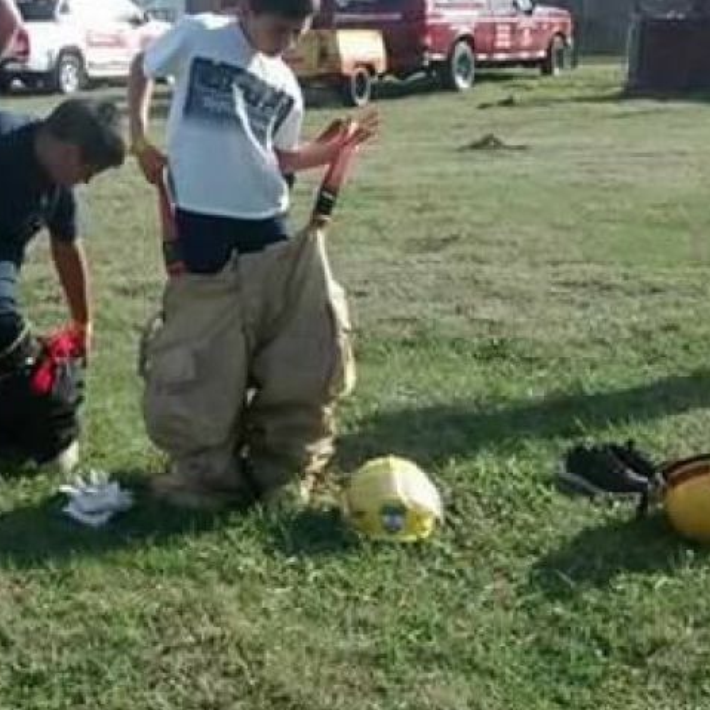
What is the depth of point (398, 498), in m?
4.38
